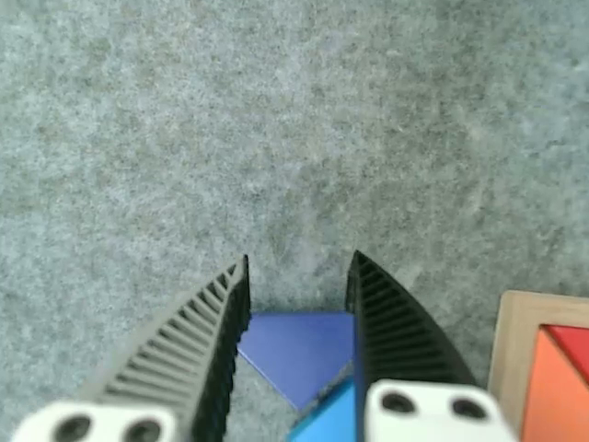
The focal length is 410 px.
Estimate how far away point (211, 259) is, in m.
0.15
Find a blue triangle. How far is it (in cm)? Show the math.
Position in the image: (299, 350)
Edges: (264, 377), (328, 312)
Span in pixels = sqrt((328 - 264)^2 + (377 - 312)^2) = 91 px
Real span ≈ 3.1 cm
Distance = focal length * real span / span in pixels = 410 * 3.1 / 91 = 14.0 cm
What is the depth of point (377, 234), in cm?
15.4
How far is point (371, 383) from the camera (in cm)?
8.2
